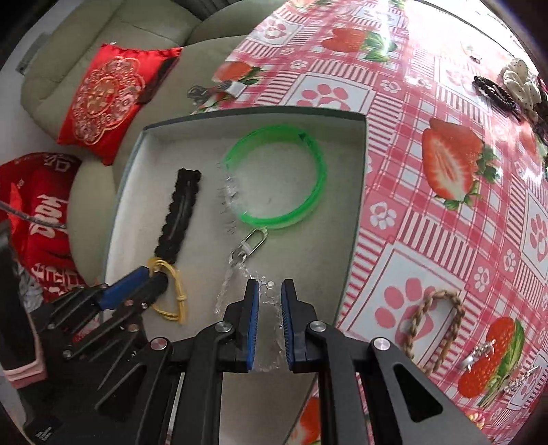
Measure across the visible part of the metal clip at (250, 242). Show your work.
True size ≈ 3.6 cm
Edges: (230, 264), (265, 228)
Size in the image = √((265 - 230)² + (264 - 228)²) = 50 px
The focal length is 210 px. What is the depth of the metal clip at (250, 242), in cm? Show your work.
Depth = focal length × true size / size in the image = 210 × 3.6 / 50 = 15.1 cm
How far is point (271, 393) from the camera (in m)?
0.125
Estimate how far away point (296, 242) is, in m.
0.137
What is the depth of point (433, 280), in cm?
10.7
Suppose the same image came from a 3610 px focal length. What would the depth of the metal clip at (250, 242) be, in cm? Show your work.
Depth = focal length × true size / size in the image = 3610 × 3.6 / 50 = 259.9 cm
